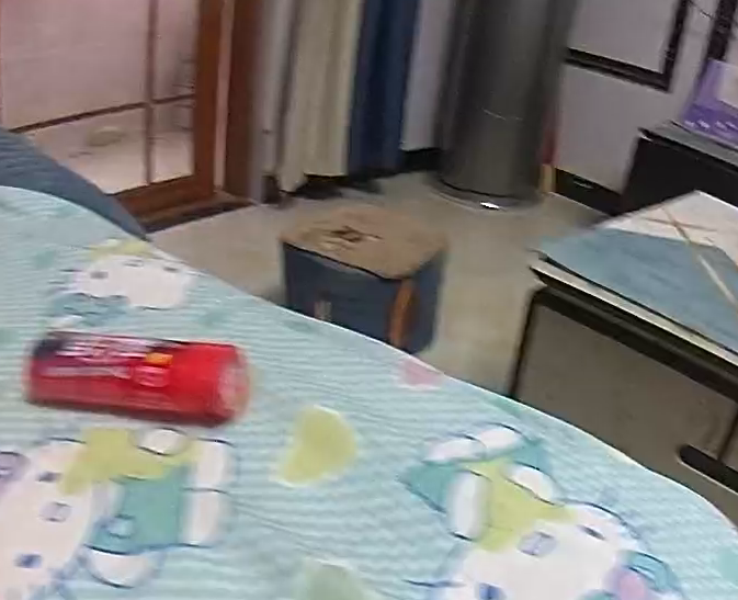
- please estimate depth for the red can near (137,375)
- 10.3 inches
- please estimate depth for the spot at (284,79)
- 78.5 inches
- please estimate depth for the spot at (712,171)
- 66.0 inches
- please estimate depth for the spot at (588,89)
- 91.6 inches
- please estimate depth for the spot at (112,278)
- 14.7 inches
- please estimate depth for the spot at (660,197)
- 71.6 inches
